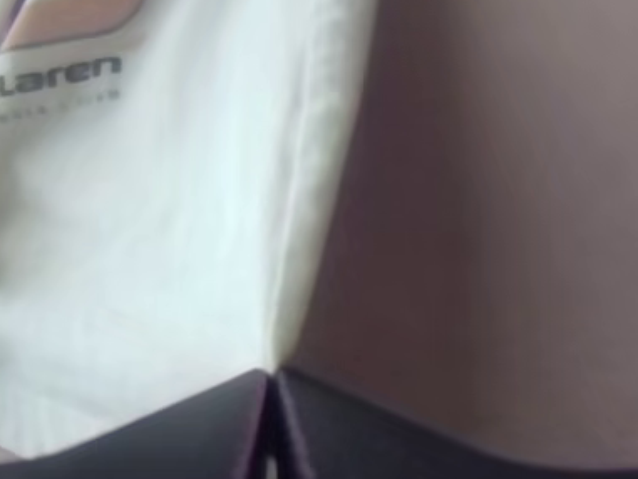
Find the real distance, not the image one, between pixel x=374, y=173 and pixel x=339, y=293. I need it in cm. 3.5 cm.
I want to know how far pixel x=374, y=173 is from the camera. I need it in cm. 16.2 cm.
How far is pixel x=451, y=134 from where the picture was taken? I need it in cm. 15.7 cm.
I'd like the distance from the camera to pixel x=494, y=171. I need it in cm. 15.1 cm.
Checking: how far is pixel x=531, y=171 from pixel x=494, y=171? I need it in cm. 1.0 cm.
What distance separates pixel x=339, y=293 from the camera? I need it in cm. 16.1 cm.
